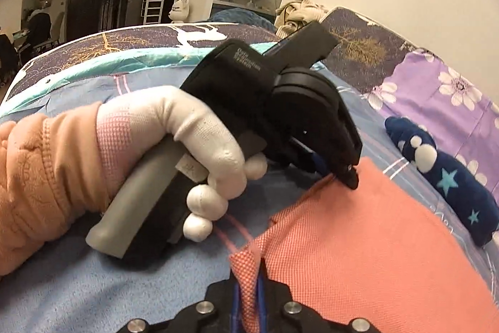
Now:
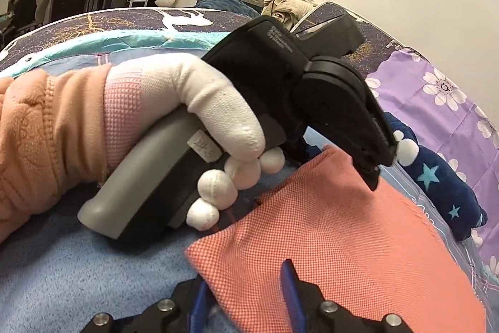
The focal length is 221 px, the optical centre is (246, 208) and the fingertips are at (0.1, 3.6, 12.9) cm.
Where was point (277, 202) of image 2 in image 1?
[290, 220]
